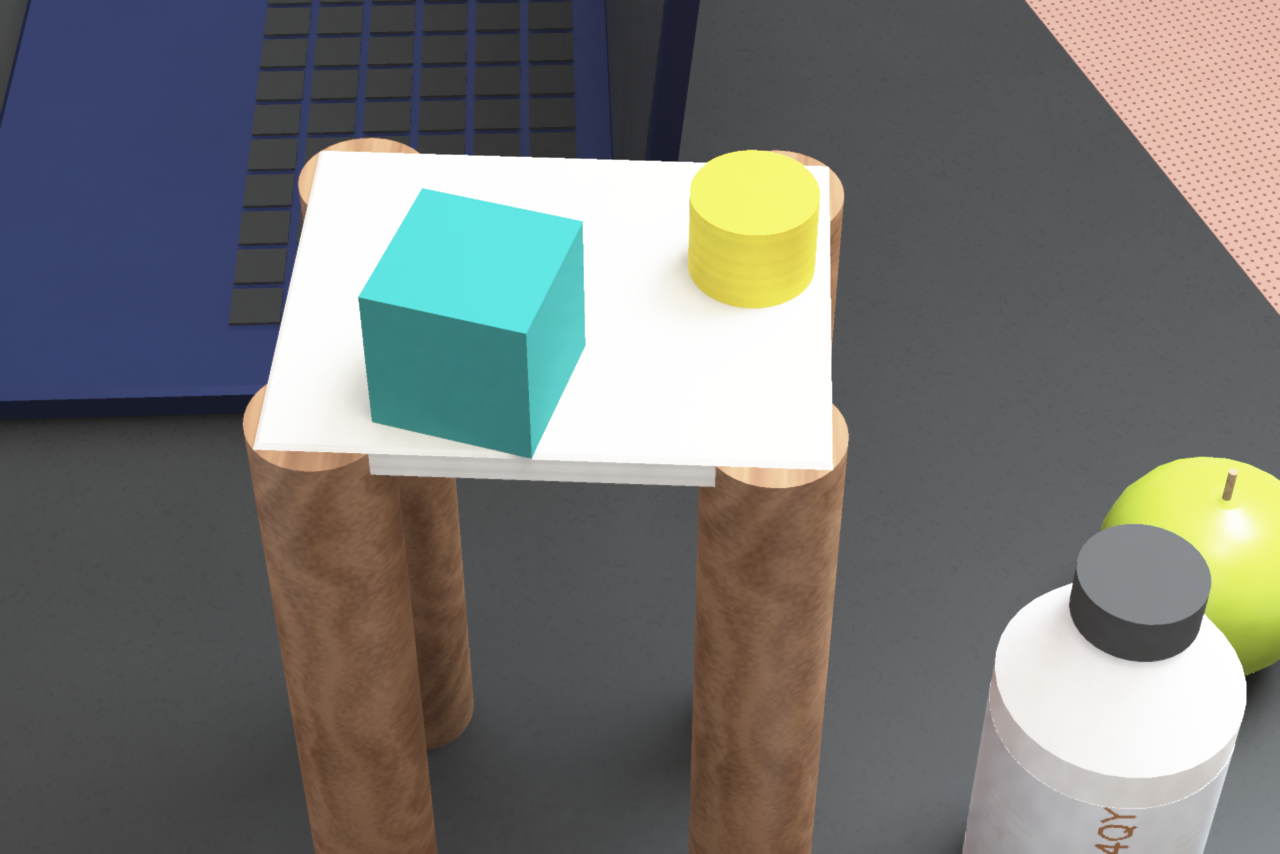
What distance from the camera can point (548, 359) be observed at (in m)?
0.458

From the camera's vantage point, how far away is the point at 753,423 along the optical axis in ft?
1.540

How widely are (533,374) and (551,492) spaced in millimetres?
267

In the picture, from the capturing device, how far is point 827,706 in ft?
2.160

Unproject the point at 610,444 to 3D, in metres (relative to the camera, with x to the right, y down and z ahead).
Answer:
(-0.006, 0.003, 0.465)

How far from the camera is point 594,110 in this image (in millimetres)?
825

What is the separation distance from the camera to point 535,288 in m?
0.447

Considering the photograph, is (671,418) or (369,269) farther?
(369,269)

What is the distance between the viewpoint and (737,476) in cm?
46.1

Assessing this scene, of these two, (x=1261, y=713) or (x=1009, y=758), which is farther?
(x=1261, y=713)

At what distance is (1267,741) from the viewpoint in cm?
65.0

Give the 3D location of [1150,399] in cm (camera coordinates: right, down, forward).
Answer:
(15.9, -0.9, 74.3)

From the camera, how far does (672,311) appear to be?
1.615 feet

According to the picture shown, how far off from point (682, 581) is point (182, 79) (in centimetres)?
28.2

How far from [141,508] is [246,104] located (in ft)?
0.592

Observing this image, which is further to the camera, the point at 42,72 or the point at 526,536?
the point at 42,72

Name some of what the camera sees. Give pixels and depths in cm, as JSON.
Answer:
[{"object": "bottle", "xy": [1109, 709], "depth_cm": 53.7}, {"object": "cap", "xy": [753, 229], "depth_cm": 47.9}]

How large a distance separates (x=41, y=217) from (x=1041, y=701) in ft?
1.307
